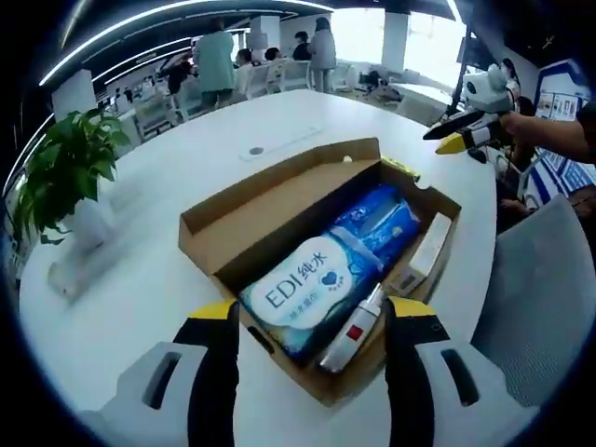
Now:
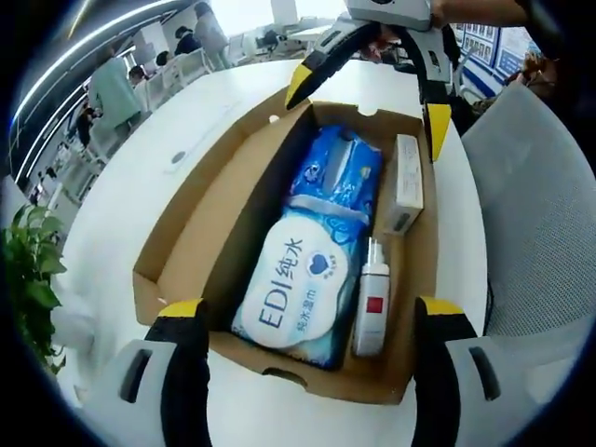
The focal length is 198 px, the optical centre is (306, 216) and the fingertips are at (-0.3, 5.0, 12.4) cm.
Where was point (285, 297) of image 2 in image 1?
[293, 289]
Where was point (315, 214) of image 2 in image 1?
[345, 245]
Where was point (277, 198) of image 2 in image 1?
[323, 221]
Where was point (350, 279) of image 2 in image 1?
[346, 302]
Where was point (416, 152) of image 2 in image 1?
[445, 232]
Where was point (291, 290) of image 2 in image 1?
[300, 287]
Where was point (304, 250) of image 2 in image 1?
[325, 264]
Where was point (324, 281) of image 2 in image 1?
[327, 292]
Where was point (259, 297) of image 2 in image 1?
[274, 281]
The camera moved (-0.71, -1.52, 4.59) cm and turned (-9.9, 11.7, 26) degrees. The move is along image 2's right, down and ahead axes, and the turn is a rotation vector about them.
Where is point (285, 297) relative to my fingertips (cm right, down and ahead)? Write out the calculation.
In image 1: (293, 289)
Lens distortion: small
Corrected for the turn = (293, 289) rotated by (9.9, -11.7, -26) degrees = (280, 261)
Parallax in y = 261 − 297 = -36 px
Pixels from centre = 261 − 216 = 45 px
Depth = (focal length × move down − pixels from centre × move ahead) / parallax = (198 × (-1.52) − 45 × 4.59) / (-36) = (-300.96 − 206.55) / (-36) = -507.51 / (-36) = 14.1 cm
Right of the camera ≈ -1.6 cm
Down from the camera ≈ 6.2 cm
Offset = (right, down, depth) − fingertips = (-1.6, 6.2, 14.1) − (-0.3, 5.0, 12.4) = (-1.3, 1.2, 1.7) cm
Between the fingers? no
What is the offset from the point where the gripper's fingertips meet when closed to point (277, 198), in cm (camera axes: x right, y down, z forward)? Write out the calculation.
In image 1: (323, 221)
Lens distortion: small
Corrected for the turn = (323, 221) rotated by (9.9, -11.7, -26) degrees = (276, 189)
Parallax in y = 189 − 198 = -9 px, too small to triangulate
Depth by eye ≈ 20.0 cm
Right of the camera = (x − centre x) × depth / focal length = (277 − 306) × 20.0 / 198 = -2.9 cm
Down from the camera = (y − centre y) × depth / focal length = (198 − 216) × 20.0 / 198 = -1.8 cm
Offset = (right, down, depth) − fingertips = (-2.9, -1.8, 20.0) − (-0.3, 5.0, 12.4) = (-2.6, -6.8, 7.6) cm
Between the fingers? no
